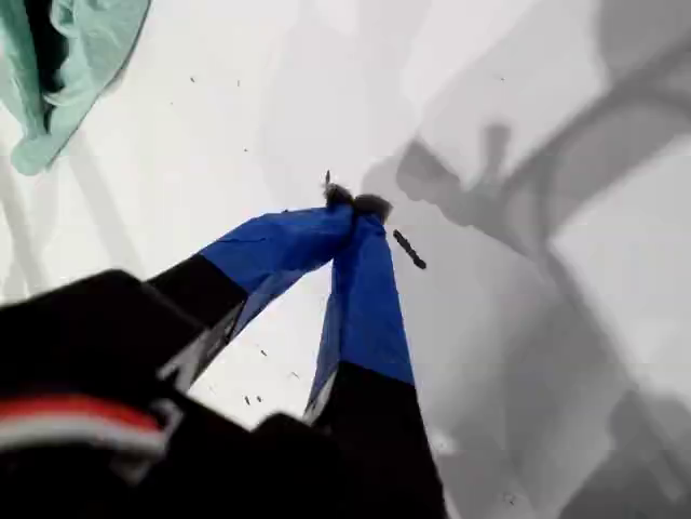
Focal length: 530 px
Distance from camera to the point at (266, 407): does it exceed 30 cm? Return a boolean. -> false
